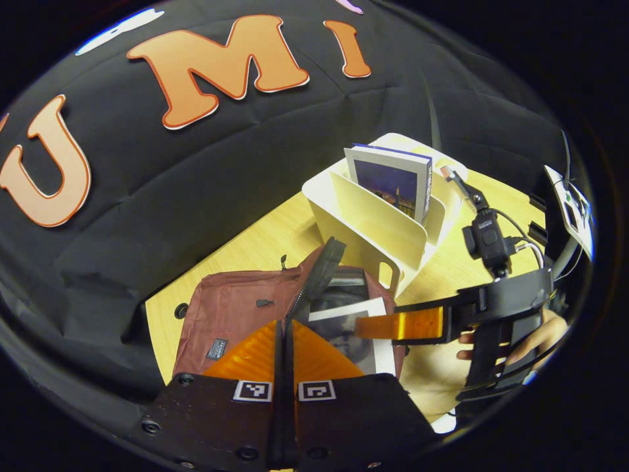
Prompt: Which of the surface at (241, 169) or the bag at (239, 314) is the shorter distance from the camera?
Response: bag at (239, 314)

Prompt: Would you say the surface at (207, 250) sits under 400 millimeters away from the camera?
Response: no

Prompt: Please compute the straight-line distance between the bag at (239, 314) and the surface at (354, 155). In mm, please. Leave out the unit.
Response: 420

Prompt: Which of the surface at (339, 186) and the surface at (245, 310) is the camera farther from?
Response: surface at (339, 186)

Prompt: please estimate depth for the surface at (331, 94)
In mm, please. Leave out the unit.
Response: 469

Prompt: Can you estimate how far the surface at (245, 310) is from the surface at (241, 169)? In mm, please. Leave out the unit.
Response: 372

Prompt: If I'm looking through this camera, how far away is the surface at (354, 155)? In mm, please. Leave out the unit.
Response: 384

